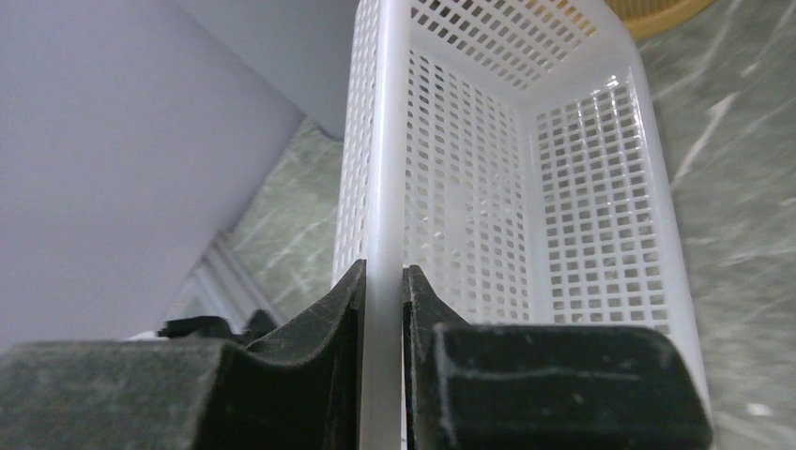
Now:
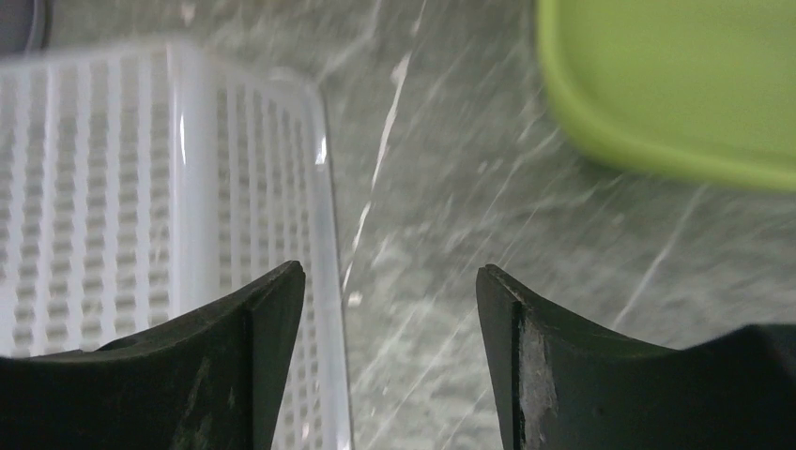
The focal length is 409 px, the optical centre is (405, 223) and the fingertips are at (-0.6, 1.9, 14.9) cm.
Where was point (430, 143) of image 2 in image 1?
[734, 172]
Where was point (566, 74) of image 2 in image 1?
out of view
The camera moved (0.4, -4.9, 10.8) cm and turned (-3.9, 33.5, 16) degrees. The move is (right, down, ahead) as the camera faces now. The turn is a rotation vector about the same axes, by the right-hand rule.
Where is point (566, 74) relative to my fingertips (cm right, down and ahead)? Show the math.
In image 1: out of view, so can't triangulate
Depth ≈ 20.1 cm
Right of the camera = (x - centre x) · depth / focal length = (566 - 405) · 20.1 / 409 = 7.9 cm
Down from the camera = (y - centre y) · depth / focal length = (74 - 223) · 20.1 / 409 = -7.3 cm
Offset = (right, down, depth) - fingertips = (7.9, -7.3, 20.1) - (-0.6, 1.9, 14.9) = (8.5, -9.2, 5.2) cm
Between the fingers? no
